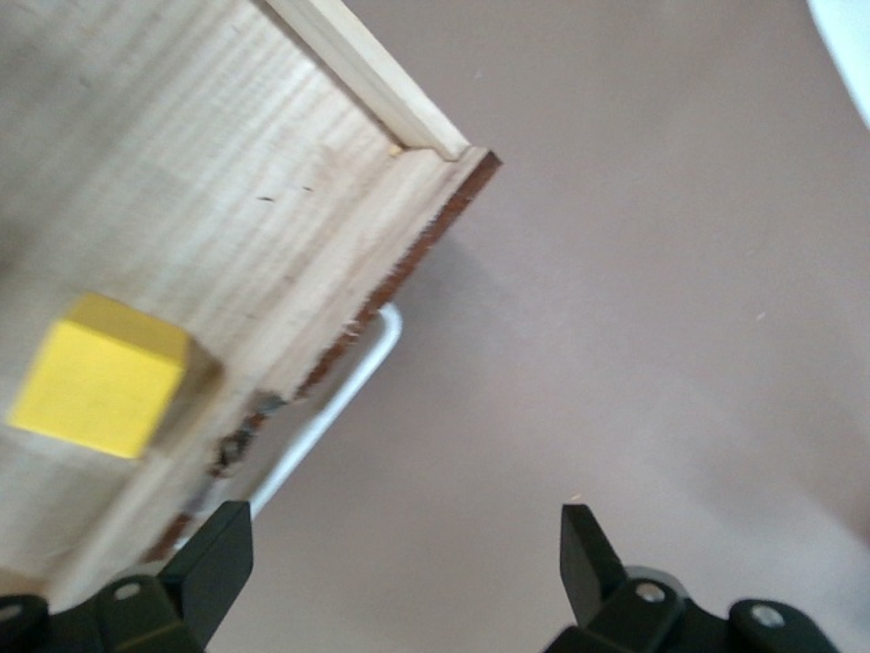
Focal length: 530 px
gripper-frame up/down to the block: 1.6 in up
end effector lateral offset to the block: 5.0 in left
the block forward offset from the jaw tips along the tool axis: 1.9 in
